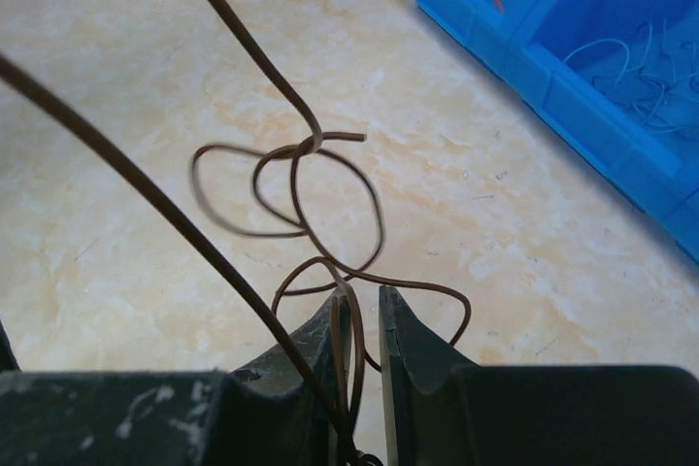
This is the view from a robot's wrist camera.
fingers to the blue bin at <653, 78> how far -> 13.4 inches.
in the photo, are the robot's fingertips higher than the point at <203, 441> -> Yes.
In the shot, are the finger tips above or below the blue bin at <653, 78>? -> Below.
